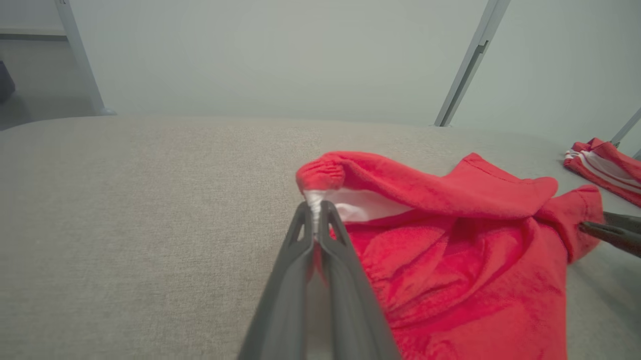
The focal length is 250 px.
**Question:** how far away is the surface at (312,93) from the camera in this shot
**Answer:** Around 0.68m.

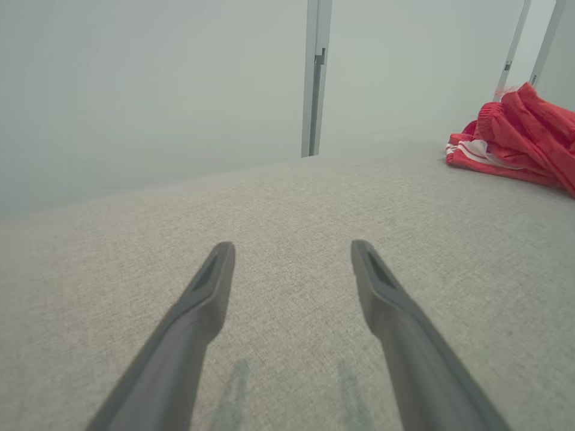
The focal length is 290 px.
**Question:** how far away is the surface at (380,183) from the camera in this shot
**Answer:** Around 0.33m.

